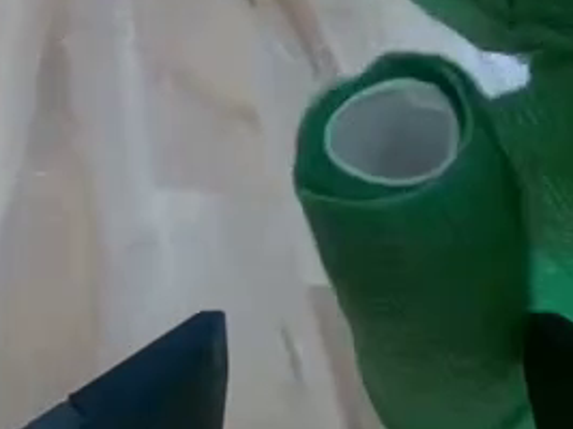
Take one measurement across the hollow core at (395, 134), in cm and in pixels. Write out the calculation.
Real size ≈ 1.7 cm
Opposite edges: (331, 159), (453, 113)
Size in the image = √((453 − 331)² + (159 − 113)²) = 130 px
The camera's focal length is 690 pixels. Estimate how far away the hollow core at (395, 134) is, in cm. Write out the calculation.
Depth = focal length × real size / size in the image = 690 × 1.7 / 130 = 9.0 cm
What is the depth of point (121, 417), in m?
0.07
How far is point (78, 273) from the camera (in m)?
0.19
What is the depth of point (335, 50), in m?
0.32
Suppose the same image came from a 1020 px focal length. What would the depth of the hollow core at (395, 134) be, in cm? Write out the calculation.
Depth = focal length × real size / size in the image = 1020 × 1.7 / 130 = 13.3 cm
